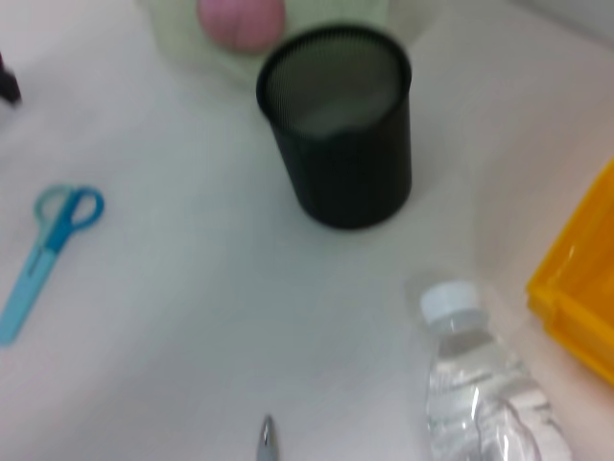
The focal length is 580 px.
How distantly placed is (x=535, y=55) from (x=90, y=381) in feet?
1.21

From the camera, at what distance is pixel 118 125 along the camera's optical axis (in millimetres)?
454

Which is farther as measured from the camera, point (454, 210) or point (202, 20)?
point (202, 20)

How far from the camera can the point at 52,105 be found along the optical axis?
478 millimetres

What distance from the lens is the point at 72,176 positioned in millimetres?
436

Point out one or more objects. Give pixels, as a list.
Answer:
- pen holder (336,124)

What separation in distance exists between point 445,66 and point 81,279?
0.30m

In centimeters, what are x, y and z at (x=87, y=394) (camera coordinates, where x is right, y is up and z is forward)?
(-13.4, -9.6, 34.9)

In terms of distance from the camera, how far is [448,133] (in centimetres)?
39.8

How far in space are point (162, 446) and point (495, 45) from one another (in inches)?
13.82

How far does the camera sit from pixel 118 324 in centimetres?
36.8

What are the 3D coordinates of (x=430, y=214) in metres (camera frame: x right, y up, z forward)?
(0.074, 0.011, 0.369)

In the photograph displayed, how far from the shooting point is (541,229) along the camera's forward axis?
0.35 meters

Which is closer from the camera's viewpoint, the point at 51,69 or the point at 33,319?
the point at 33,319

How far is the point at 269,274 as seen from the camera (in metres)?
0.37

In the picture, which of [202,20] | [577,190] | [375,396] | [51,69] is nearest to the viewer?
[375,396]

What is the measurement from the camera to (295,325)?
34.7cm

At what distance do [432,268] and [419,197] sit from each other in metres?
0.05
